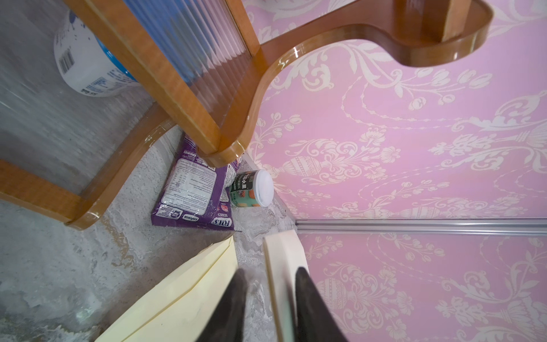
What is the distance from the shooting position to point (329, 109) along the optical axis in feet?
1.159

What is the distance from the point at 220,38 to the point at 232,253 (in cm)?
32.8

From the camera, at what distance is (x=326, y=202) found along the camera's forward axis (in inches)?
24.42

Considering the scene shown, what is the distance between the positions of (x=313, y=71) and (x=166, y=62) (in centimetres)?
25.7

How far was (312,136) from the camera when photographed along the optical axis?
0.411m

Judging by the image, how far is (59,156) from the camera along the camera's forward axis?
0.169 m

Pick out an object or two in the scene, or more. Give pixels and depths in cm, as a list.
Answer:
- flat pale yellow paper envelope (177,308): 25.2 cm

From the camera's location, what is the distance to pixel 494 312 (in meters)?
0.458

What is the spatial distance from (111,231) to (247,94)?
0.194 metres

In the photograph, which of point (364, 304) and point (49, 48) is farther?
point (364, 304)

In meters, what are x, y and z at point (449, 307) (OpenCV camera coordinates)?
(0.459, 0.337, 0.492)

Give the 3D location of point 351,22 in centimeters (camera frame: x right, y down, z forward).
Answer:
(6.3, -10.7, 15.0)

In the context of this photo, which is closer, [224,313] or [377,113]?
[224,313]

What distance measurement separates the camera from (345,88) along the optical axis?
0.318 m

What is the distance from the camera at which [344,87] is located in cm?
31.8

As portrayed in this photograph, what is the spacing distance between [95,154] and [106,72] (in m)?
0.092

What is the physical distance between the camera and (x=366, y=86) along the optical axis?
0.310m

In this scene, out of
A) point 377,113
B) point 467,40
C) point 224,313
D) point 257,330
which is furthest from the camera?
point 257,330
